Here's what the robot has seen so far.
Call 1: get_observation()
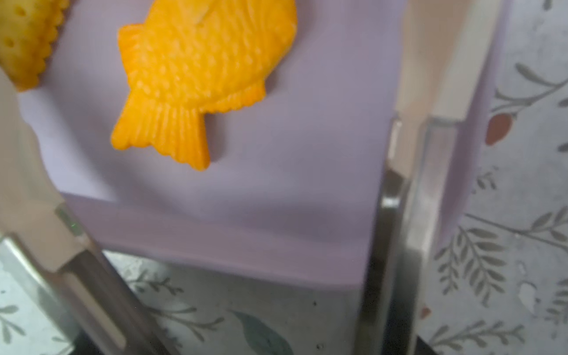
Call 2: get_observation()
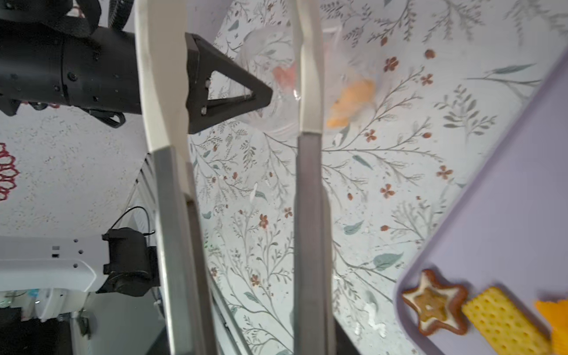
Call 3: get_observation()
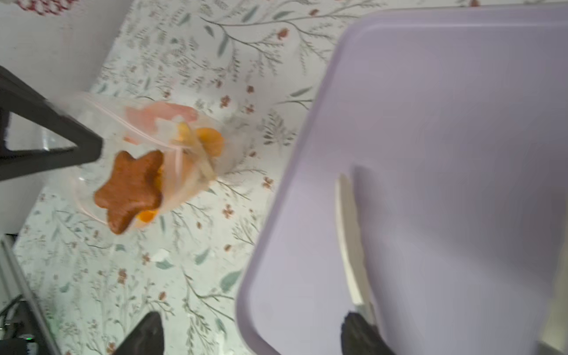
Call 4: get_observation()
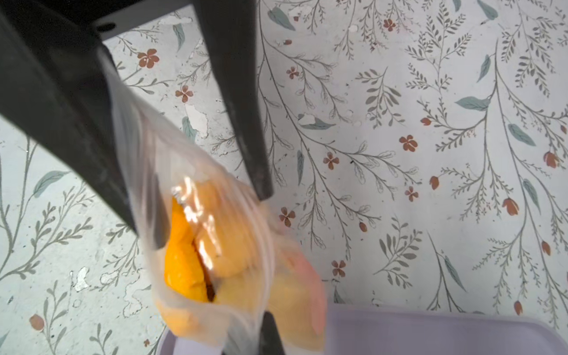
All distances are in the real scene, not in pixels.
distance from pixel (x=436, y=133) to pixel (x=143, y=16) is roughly twenty-nine centimetres
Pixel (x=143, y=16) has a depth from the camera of eight centimetres.
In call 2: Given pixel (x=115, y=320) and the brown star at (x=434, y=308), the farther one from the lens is pixel (x=115, y=320).
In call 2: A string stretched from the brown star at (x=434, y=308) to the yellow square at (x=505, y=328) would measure four centimetres.
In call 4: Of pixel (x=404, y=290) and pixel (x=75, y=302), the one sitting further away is pixel (x=404, y=290).
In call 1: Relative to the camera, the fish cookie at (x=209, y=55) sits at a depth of seven centimetres.
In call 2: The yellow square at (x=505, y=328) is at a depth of twenty-four centimetres.
